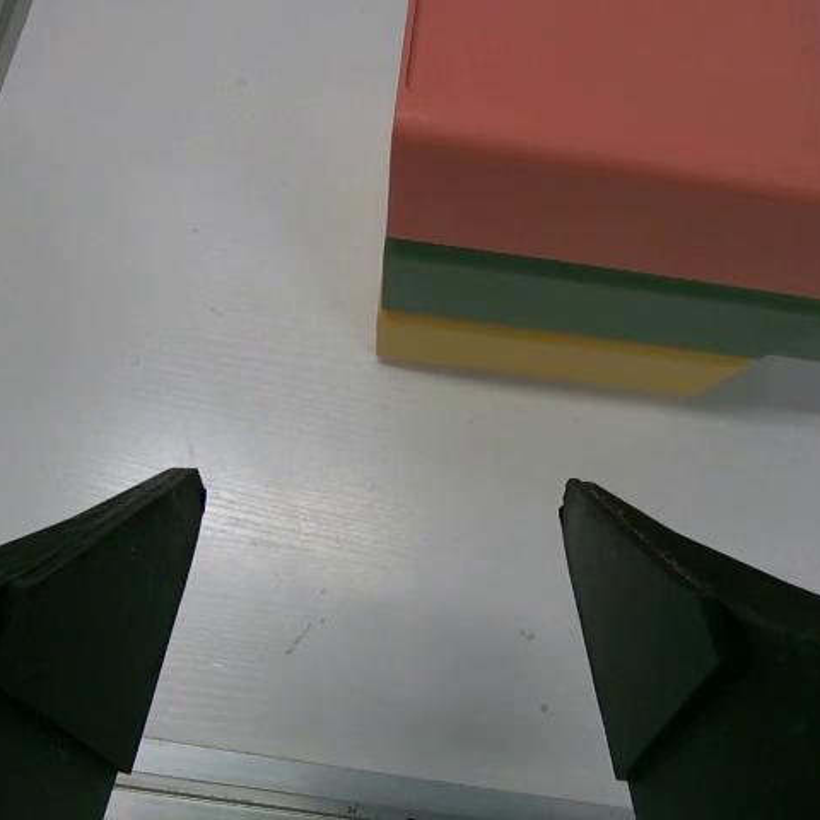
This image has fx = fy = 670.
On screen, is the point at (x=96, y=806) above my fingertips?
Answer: No.
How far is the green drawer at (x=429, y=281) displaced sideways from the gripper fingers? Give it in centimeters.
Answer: From here, 1.5 centimeters right.
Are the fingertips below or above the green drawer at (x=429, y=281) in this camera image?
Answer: In the camera image, the fingertips are below the green drawer at (x=429, y=281).
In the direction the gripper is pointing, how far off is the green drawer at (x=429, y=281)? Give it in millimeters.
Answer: Roughly 146 millimeters ahead of the tips.
